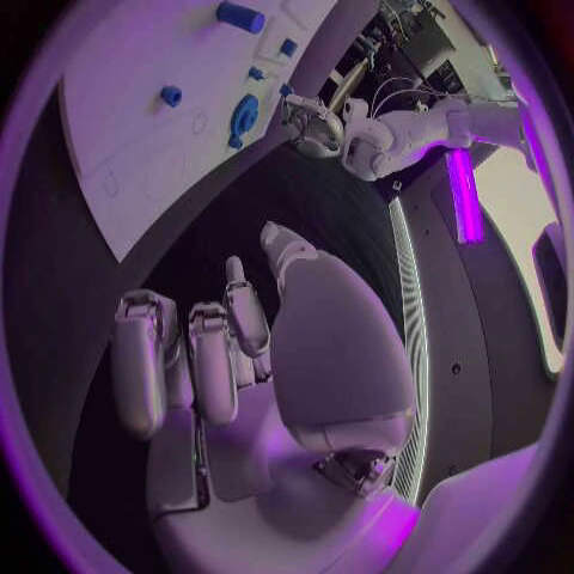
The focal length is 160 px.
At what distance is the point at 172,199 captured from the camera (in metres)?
0.188

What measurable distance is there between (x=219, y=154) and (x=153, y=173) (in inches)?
5.62

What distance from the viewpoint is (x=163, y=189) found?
0.513 feet

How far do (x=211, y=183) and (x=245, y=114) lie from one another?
14.4 cm

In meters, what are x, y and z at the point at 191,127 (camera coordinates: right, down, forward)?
(-0.108, -0.149, 0.136)

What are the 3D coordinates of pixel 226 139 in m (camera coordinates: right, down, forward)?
(-0.096, -0.198, 0.220)

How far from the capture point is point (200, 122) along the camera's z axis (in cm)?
14.2

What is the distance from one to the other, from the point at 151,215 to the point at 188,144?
0.088 meters

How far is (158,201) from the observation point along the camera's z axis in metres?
0.160

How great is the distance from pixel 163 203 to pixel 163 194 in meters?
0.015

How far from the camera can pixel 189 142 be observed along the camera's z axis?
0.150m

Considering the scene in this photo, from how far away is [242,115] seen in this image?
194mm

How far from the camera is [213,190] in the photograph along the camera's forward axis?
0.325 metres

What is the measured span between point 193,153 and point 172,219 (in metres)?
0.113

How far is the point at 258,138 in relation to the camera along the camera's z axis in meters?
0.342

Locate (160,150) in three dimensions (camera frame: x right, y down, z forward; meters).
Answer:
(-0.127, -0.113, 0.115)

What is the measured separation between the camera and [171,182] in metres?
0.165
